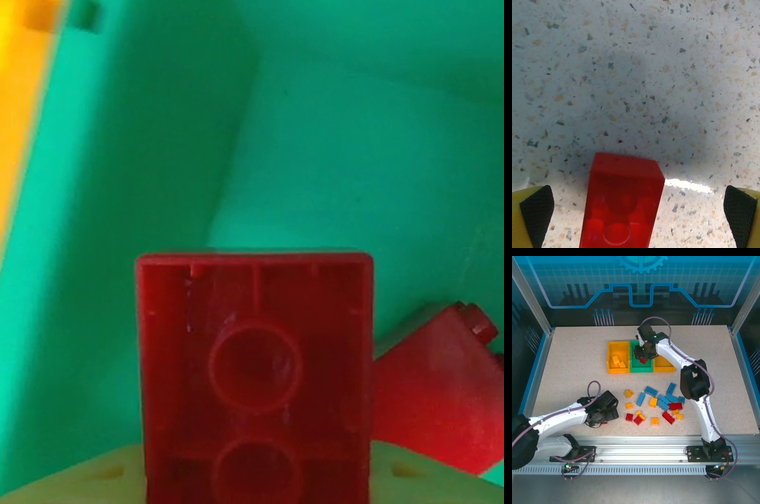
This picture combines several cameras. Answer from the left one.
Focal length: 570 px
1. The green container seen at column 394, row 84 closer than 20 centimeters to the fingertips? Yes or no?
yes
